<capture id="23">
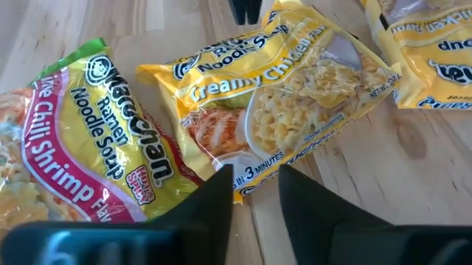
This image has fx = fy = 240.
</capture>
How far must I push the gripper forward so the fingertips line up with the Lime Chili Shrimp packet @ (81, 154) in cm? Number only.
1.5
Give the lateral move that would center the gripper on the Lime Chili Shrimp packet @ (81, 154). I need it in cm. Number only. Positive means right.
-9.1
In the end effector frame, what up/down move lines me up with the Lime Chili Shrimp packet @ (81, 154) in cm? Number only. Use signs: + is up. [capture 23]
+0.4
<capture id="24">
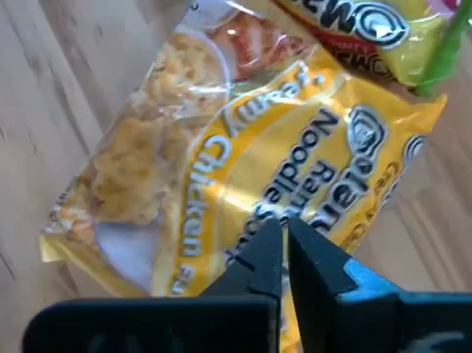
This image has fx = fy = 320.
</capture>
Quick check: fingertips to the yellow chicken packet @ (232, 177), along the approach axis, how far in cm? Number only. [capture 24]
1.0
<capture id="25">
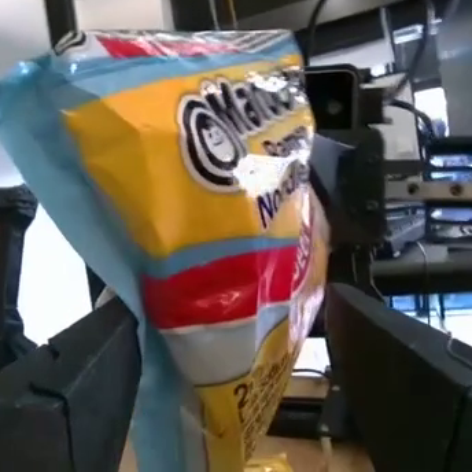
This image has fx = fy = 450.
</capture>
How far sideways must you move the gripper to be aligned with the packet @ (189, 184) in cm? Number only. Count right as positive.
-1.2
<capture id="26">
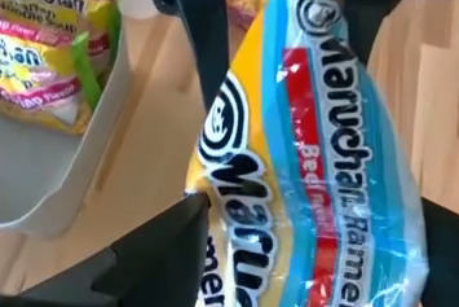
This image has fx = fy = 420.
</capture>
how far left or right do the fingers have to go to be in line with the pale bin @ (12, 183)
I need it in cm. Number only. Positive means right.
-23.2
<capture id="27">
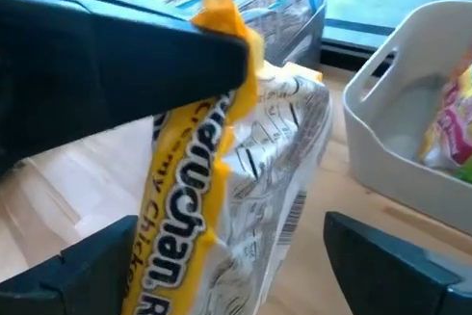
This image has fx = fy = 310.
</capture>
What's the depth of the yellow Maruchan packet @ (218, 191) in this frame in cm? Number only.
8.0
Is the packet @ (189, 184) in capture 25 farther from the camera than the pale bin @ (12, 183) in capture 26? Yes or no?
no
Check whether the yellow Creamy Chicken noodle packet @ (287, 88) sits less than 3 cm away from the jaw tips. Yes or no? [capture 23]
no
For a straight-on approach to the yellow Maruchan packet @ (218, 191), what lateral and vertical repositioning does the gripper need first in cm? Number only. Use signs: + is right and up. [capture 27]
(-0.7, +2.3)
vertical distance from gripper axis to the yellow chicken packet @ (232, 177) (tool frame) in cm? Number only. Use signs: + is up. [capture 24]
+1.6
